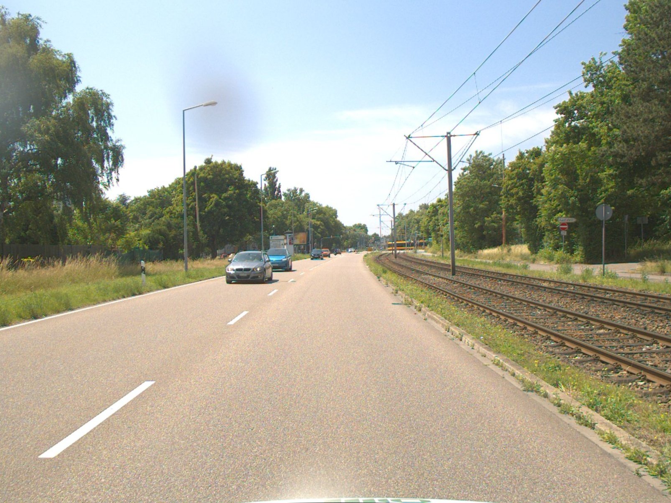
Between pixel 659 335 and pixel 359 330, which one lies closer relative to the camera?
pixel 659 335

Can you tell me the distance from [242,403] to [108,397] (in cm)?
143

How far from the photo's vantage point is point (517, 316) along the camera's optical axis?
1411 centimetres

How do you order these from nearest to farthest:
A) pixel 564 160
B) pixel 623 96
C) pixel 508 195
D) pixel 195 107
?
pixel 195 107
pixel 623 96
pixel 564 160
pixel 508 195

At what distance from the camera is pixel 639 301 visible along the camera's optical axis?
16.1 metres

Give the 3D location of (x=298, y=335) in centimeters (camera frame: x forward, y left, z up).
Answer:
(1199, 66, -141)

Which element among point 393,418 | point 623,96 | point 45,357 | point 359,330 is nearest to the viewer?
point 393,418

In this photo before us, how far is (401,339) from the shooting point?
11481mm

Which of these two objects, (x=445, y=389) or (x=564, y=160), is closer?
(x=445, y=389)

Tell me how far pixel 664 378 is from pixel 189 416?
5359 millimetres

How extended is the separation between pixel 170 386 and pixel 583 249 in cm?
4756

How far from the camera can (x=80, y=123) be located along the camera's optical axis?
37.5 metres

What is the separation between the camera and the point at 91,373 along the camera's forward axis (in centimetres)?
828

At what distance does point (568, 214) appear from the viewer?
169 feet

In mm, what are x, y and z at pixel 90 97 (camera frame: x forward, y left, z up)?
(39164, 14137, 8461)

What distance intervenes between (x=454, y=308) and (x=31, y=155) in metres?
28.8

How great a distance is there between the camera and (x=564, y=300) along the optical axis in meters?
17.8

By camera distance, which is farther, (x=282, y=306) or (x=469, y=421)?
(x=282, y=306)

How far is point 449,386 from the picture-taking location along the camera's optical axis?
7521 mm

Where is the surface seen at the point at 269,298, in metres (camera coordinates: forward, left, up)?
(20.29, 1.99, -1.35)

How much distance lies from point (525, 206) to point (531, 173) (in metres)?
4.22

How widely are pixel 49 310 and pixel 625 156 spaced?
98.4ft

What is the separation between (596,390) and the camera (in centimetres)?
713
